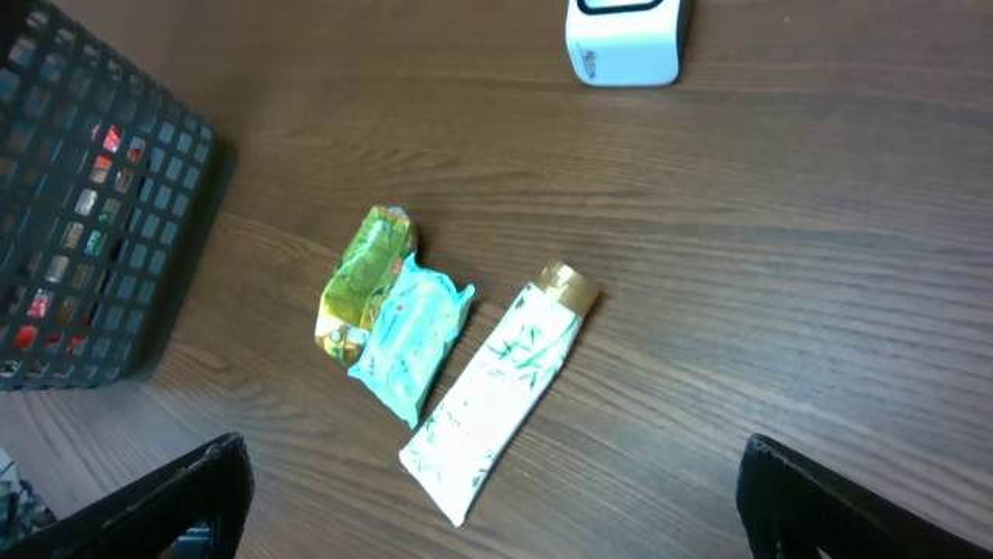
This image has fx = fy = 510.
Q: how far forward must the claw go to be level with the gold cap
A: 257mm
Q: In the approach direction, what's the distance between the fingertips and the teal packet?
A: 307mm
Q: How far across, left or right, is the gold cap from the jaws?
A: 50mm to the right
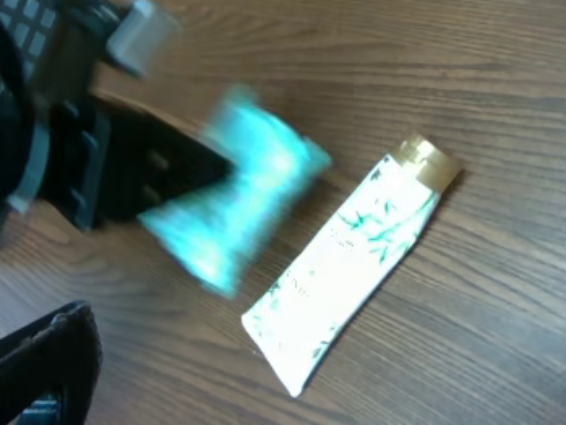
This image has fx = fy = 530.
Q: how far forward must the claw go to be level with the teal packet
A: 246mm
Q: In the approach direction, what's the distance between the fingertips and the gold cap?
A: 256mm
Q: How far across, left or right, is the teal packet from the jaws?
A: 98mm to the left
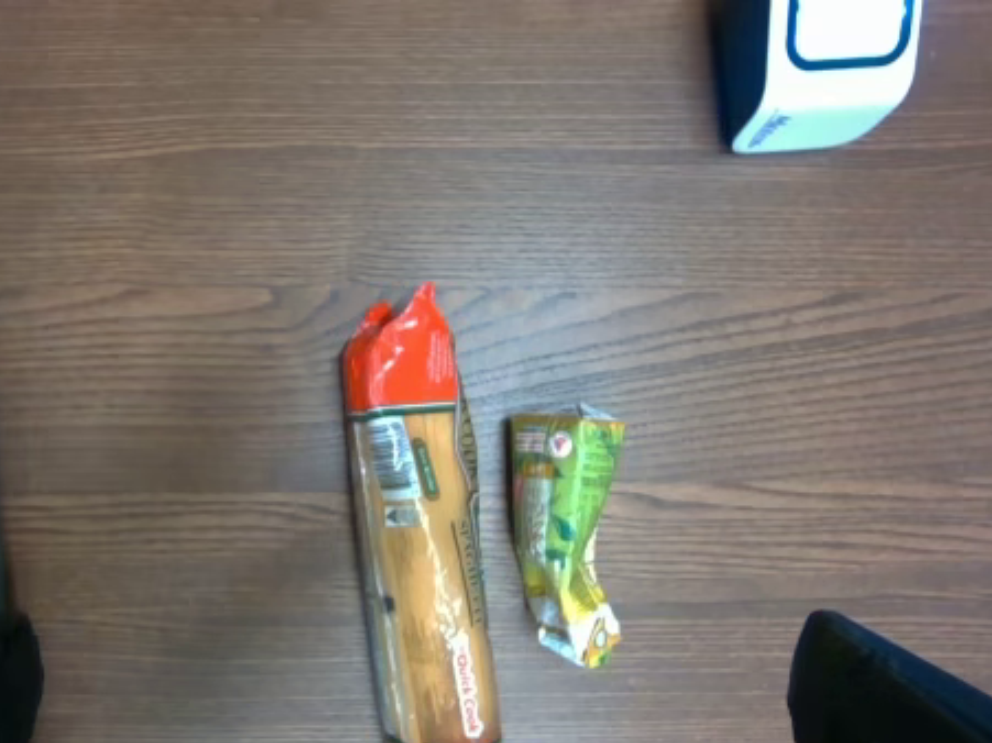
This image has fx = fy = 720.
Q: how far forward must the claw go to be level with the white barcode scanner
A: 369mm
Q: In the approach direction, what's the distance between the fingertips and the small green packet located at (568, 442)?
A: 259mm
Q: How far across, left or right, is the small green packet from the jaws?
A: 86mm to the right
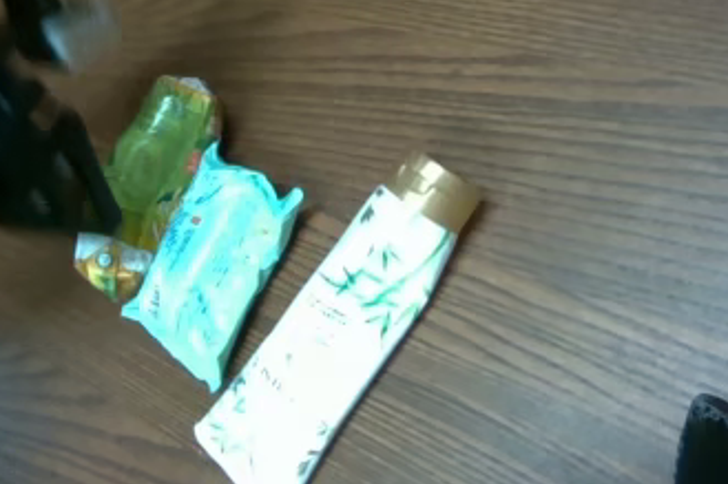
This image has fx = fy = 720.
Q: how far forward must the claw go to be level with the teal packet
A: 307mm
Q: In the approach direction, what's the distance between the fingertips and the gold cap?
A: 256mm
Q: How far across, left or right, is the teal packet from the jaws?
A: 58mm to the left
